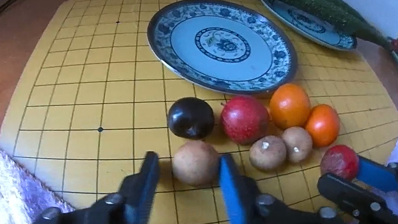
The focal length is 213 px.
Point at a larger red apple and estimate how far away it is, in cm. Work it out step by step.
Location: (245, 119)
Endpoints: (231, 98), (257, 139)
Size in pixels = sqrt((257 - 231)^2 + (139 - 98)^2) = 49 px
Actual size: about 3.1 cm
Distance = focal length * actual size / size in pixels = 213 * 3.1 / 49 = 13.5 cm
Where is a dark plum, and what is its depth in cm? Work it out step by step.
Location: (192, 117)
Endpoints: (166, 118), (214, 118)
Size in pixels = 214 - 166 = 48 px
Actual size: about 2.9 cm
Distance = focal length * actual size / size in pixels = 213 * 2.9 / 48 = 12.9 cm
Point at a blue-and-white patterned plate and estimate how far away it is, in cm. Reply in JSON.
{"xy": [161, 47], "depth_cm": 17.9}
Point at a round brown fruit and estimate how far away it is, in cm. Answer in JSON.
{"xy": [195, 162], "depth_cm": 11.0}
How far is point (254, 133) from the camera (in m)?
0.125
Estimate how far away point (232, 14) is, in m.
0.235
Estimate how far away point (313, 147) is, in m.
0.148
